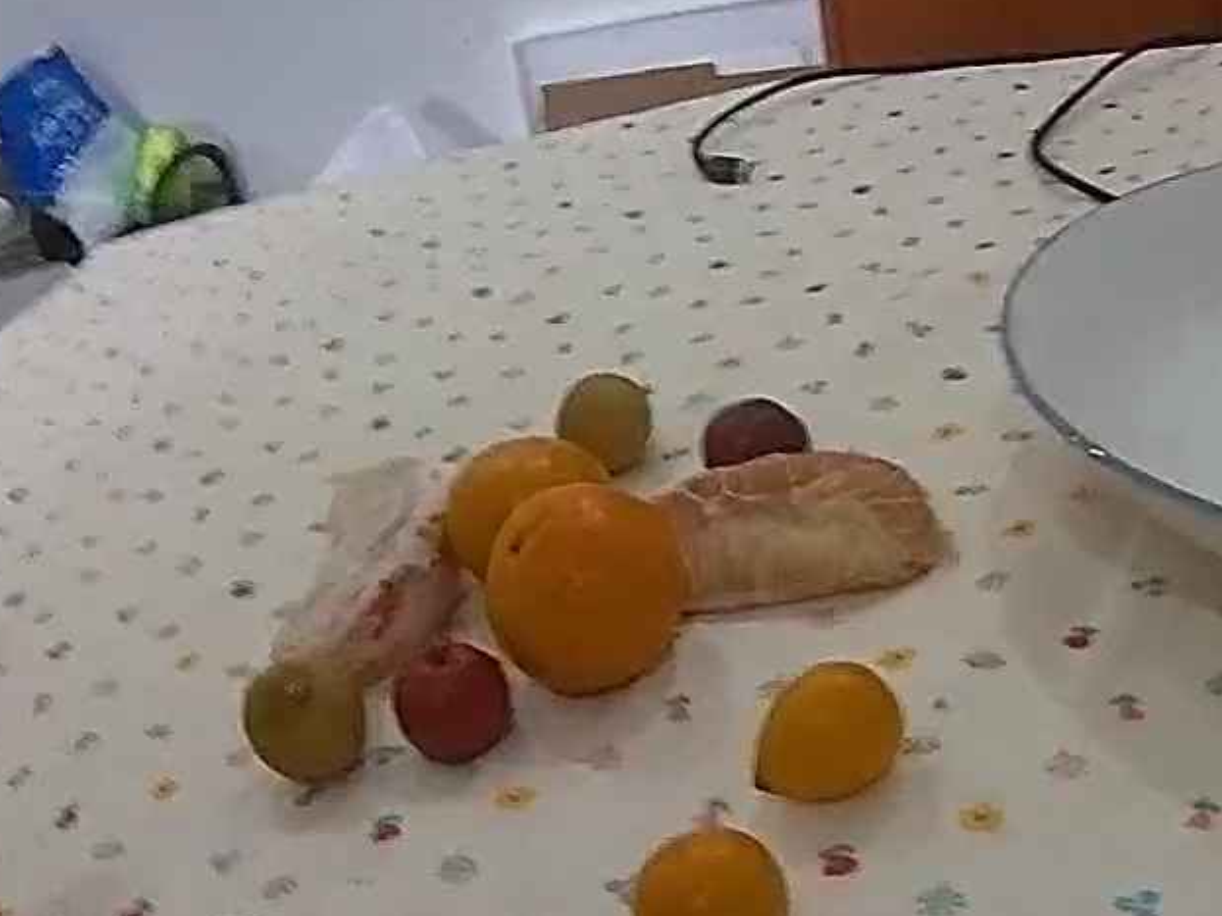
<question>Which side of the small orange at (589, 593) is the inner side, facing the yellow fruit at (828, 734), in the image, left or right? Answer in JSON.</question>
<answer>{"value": "right"}</answer>
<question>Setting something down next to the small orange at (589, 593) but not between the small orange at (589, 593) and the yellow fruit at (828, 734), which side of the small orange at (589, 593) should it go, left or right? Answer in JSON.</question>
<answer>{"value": "left"}</answer>
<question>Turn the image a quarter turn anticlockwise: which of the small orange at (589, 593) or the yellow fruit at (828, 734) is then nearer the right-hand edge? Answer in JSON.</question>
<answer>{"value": "the yellow fruit"}</answer>
